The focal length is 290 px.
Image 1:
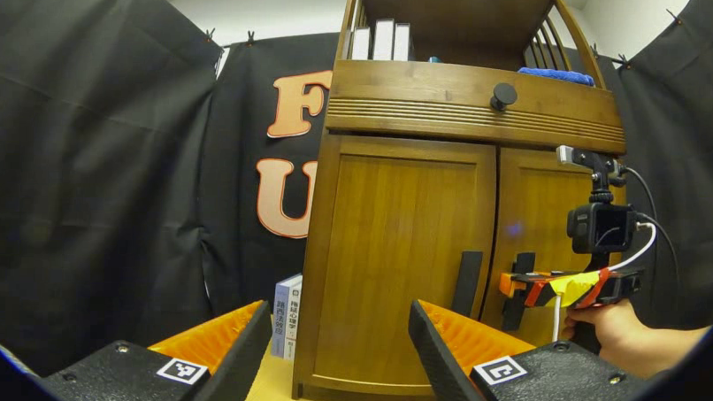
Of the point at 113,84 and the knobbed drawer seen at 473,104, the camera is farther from the point at 113,84.
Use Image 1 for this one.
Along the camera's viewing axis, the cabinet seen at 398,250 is 390 mm out.
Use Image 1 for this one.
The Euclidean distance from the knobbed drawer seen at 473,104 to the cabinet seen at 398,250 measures 271 mm.
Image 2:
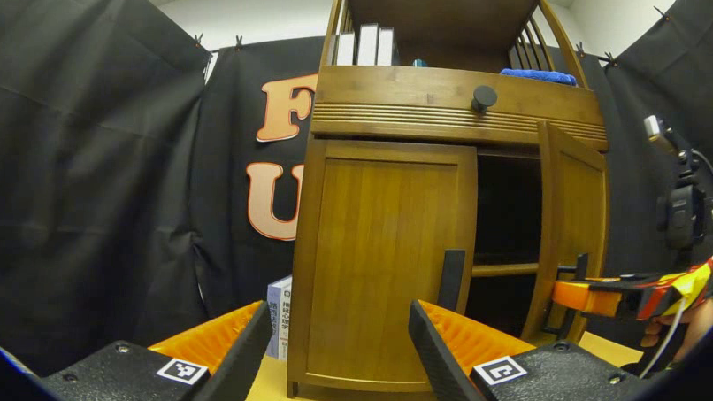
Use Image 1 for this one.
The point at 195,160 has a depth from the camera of 1010 mm.
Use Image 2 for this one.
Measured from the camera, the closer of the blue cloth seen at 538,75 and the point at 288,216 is the blue cloth seen at 538,75.
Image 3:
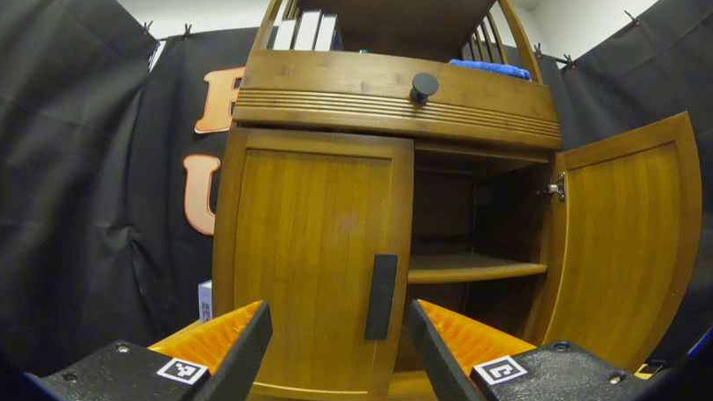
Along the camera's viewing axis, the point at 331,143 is 380 mm out.
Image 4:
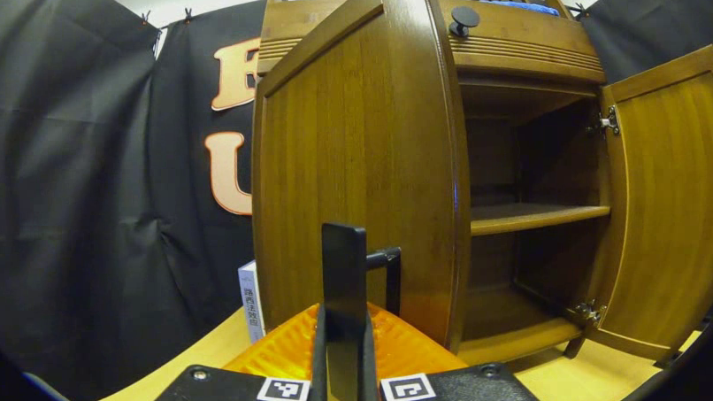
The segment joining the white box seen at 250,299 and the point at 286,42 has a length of 552 mm.
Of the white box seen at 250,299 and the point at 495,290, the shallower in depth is the white box seen at 250,299.
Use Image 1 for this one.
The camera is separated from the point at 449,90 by 391 mm.
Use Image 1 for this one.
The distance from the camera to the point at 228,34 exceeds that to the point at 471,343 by 1118 mm.
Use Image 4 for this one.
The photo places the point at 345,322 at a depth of 118 mm.
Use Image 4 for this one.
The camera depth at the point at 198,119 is 863 mm.
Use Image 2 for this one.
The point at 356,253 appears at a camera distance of 399 mm.
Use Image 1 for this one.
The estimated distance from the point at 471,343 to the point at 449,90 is 401 mm.
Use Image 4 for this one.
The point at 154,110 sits 832 mm from the camera.
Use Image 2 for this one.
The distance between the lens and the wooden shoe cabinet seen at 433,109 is 398 mm.
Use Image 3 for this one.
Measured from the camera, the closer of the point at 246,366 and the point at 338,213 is the point at 246,366.
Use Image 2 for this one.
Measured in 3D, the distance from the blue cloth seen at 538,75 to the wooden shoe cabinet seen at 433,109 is 239 mm.
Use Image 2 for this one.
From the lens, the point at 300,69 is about 1014 mm away.
